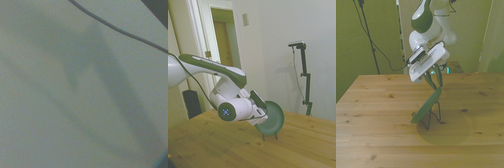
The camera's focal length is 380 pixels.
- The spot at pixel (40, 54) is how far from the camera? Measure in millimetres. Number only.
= 708
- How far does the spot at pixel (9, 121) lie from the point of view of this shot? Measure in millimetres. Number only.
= 742
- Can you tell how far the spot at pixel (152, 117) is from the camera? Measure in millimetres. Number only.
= 775
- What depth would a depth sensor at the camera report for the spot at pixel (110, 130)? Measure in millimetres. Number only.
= 775
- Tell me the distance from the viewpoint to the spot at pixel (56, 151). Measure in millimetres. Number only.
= 777
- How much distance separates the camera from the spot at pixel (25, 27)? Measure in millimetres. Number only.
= 689
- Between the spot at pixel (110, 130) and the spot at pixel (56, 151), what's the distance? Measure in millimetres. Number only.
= 118
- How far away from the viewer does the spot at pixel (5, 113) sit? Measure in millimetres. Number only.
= 736
